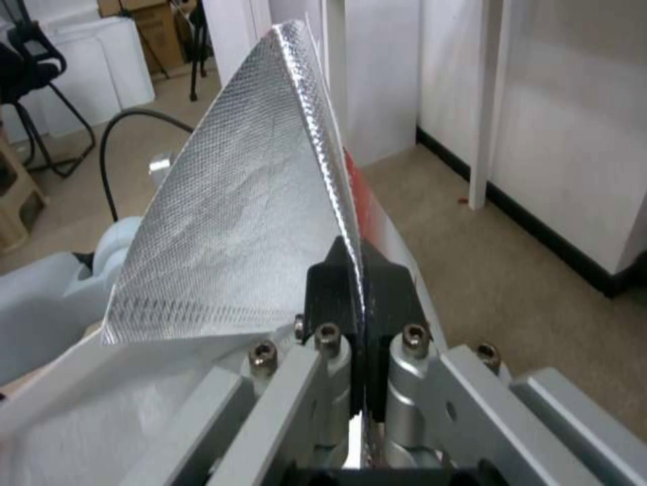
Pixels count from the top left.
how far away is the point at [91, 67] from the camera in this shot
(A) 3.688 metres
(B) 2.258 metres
(B) 2.258 metres
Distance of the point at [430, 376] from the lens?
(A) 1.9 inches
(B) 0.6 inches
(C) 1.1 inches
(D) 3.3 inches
(D) 3.3 inches
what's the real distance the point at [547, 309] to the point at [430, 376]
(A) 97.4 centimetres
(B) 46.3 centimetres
(A) 97.4 centimetres
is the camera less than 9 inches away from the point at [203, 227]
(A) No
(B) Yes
(B) Yes
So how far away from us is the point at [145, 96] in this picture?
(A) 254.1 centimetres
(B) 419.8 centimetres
(A) 254.1 centimetres
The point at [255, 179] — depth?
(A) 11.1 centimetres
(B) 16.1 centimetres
(B) 16.1 centimetres
